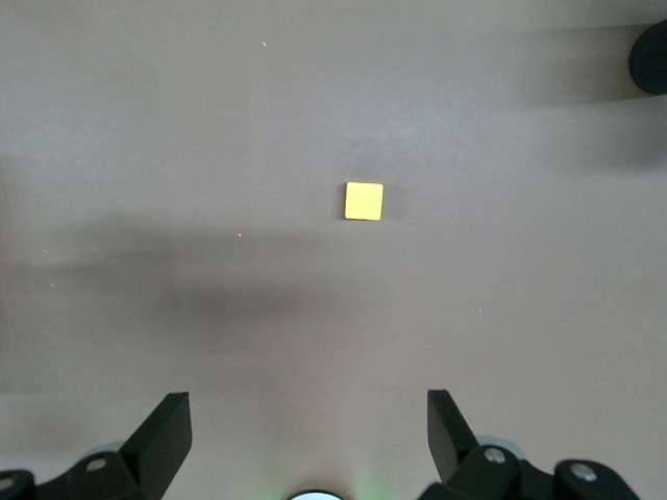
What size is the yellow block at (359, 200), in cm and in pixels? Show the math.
Physical size ≈ 4.9 cm
Endpoints: (346, 200), (382, 202)
Size in pixels = √((382 − 346)² + (202 − 200)²) = 36 px
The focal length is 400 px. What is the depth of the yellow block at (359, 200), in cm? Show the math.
Depth = focal length × physical size ÷ size in pixels = 400 × 4.9 ÷ 36 = 54.4 cm
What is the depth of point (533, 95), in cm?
56.5
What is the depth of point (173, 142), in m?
0.590
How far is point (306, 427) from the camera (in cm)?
67.7
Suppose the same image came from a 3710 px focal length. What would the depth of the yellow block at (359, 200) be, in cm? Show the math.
Depth = focal length × physical size ÷ size in pixels = 3710 × 4.9 ÷ 36 = 505.0 cm
